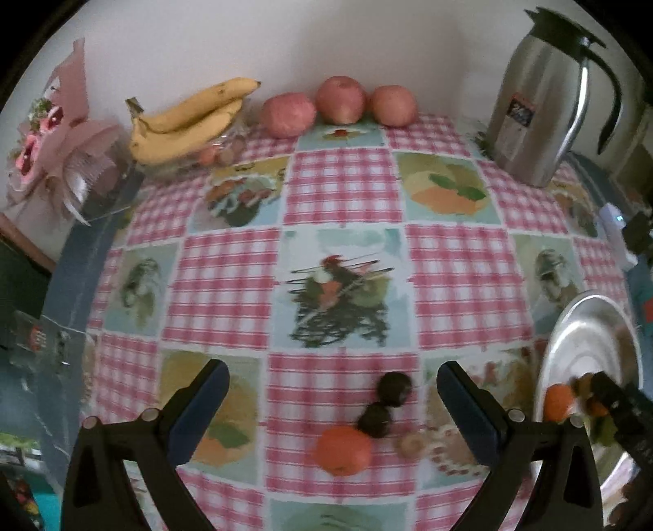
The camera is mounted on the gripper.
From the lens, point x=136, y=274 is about 0.246 m away.
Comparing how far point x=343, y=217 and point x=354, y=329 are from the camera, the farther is point x=343, y=217.
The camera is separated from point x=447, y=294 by 0.204 m.
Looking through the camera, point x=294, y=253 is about 0.233 m away.
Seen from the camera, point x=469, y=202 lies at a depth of 0.239 m.
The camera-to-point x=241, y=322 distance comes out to 0.211 m.
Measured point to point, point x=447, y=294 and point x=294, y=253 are 0.145 m apart.
